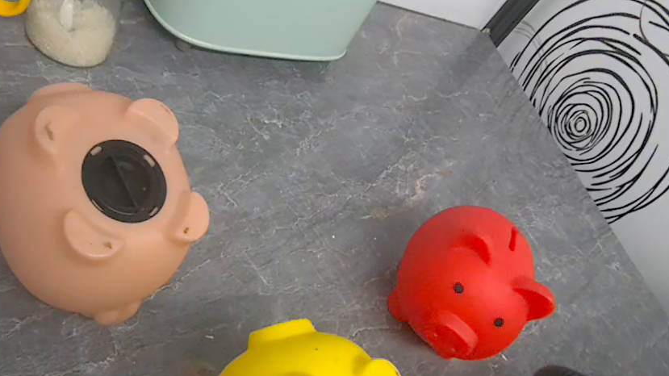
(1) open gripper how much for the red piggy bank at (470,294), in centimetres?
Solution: 10.7
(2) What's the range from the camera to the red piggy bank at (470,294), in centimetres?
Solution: 38.5
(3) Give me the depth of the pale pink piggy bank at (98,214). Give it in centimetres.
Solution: 26.3
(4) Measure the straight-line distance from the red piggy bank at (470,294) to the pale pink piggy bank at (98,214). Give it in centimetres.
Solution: 25.4
